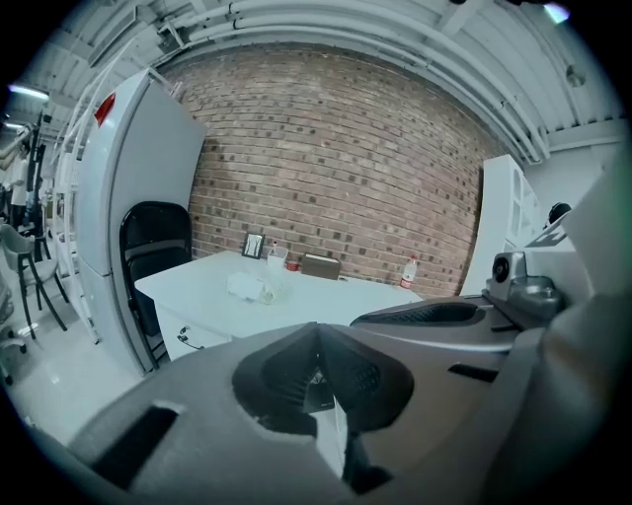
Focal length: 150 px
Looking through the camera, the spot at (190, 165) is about 64.7 centimeters away.
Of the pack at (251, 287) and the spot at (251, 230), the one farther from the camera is the spot at (251, 230).
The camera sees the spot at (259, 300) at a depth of 42.3 centimeters.
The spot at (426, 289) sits 94.9 centimeters from the camera.
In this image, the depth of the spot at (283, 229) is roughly 85.2 centimeters.
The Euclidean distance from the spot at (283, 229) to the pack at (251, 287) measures 50.5 centimeters.
